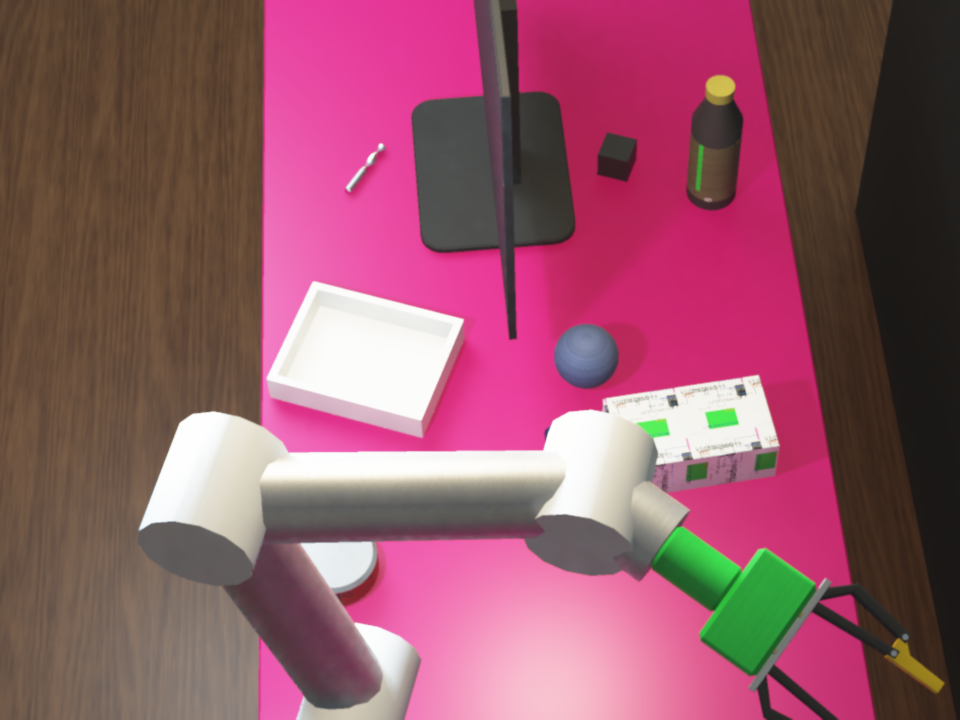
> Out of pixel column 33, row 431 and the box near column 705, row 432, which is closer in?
The box near column 705, row 432
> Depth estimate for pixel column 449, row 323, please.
7.3ft
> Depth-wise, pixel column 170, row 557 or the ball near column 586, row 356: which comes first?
Pixel column 170, row 557
